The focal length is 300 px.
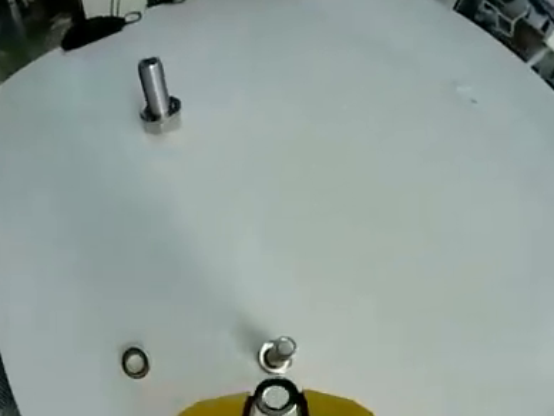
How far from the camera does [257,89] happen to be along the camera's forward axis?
285 millimetres

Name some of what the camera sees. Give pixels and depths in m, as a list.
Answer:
- threaded stud [278,351]: 0.151 m
- bigger bolt [157,94]: 0.216 m
- small steel washer [275,396]: 0.107 m

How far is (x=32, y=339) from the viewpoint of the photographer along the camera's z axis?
0.460 ft

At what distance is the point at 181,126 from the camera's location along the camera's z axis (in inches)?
9.82

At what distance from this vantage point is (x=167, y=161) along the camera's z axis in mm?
226

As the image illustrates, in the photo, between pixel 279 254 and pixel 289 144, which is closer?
pixel 279 254

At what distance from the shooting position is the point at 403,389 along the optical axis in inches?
5.87

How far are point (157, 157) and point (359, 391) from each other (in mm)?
222

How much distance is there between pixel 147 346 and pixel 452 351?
0.654 ft

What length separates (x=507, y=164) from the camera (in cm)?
28.1

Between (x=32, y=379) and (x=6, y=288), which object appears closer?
(x=32, y=379)

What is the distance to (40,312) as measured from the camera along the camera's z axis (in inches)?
5.96

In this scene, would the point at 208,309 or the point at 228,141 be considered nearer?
the point at 208,309

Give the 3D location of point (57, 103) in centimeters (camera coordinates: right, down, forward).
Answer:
(-25.4, -13.9, 27.4)

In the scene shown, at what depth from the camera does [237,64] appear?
0.311m

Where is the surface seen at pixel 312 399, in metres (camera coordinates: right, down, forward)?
(0.013, 0.065, 0.088)

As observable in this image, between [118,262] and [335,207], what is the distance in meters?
0.155

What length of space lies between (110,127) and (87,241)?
0.121 m
